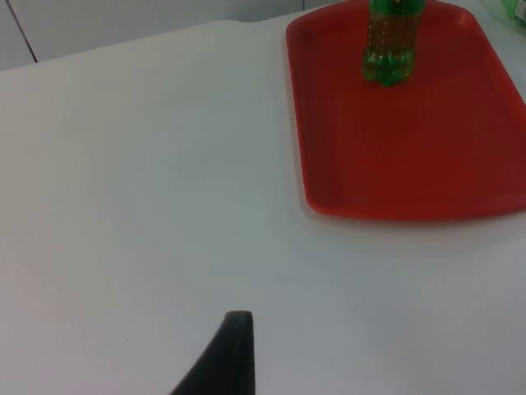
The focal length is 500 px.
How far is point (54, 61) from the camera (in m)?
0.70
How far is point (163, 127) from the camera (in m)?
0.59
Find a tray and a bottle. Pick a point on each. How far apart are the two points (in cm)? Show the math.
Tray: at (430, 147), depth ~ 54.5 cm
Bottle: at (388, 61), depth ~ 58.9 cm
Difference across the image ~ 11.1 cm
Depth difference = 58.9 - 54.5 = 4.4 cm
Distance = sqrt(difference across the image**2 + depth difference**2) = sqrt(11.1**2 + 4.4**2) = 11.9 cm
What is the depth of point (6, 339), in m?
0.43
